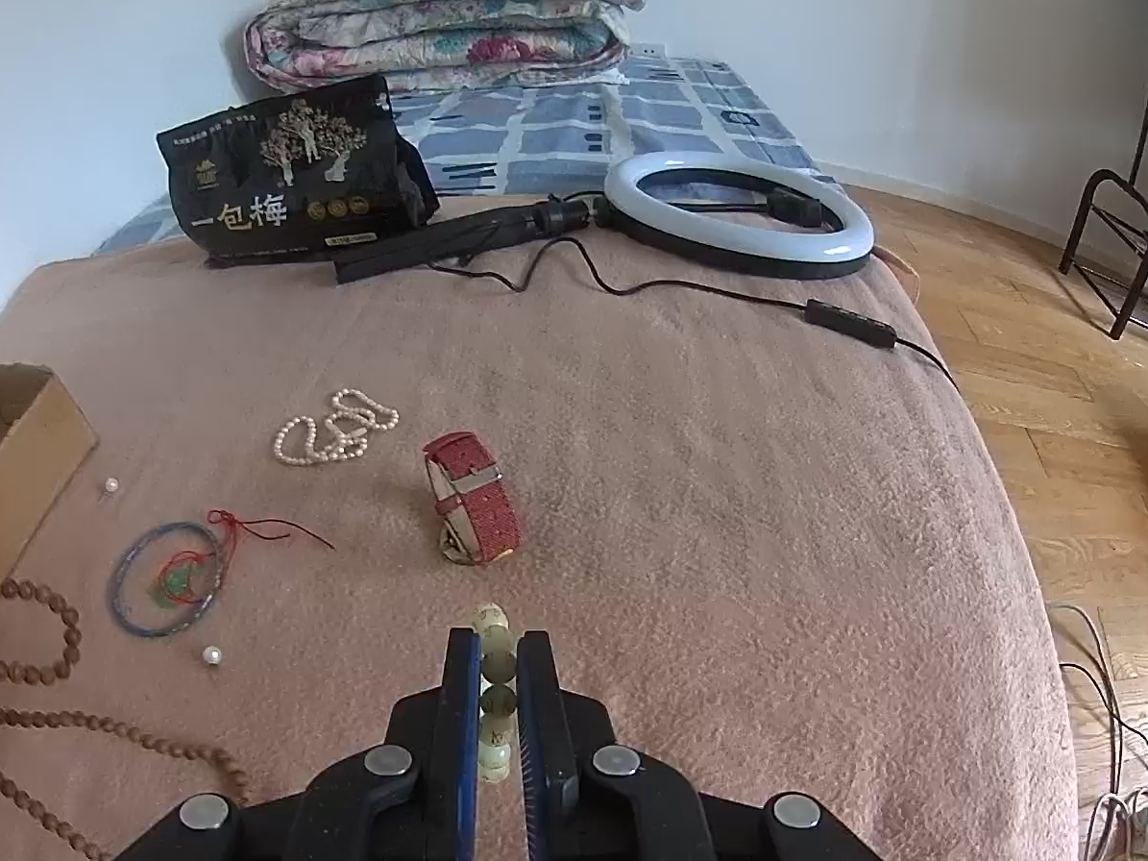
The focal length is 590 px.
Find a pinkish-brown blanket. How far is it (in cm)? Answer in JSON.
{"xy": [772, 553], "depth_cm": 24.8}
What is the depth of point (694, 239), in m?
0.398
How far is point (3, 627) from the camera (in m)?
0.265
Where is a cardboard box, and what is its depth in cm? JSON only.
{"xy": [4, 414], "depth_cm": 38.6}
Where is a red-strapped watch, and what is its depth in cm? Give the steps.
Location: (479, 531)
Edge pixels: (460, 431), (485, 562)
Size in pixels = √((485 − 460)² + (562 − 431)²) = 133 px
Physical size ≈ 5.4 cm
Distance from the camera = focal length × physical size / size in pixels = 590 × 5.4 / 133 = 24.0 cm
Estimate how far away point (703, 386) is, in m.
0.323
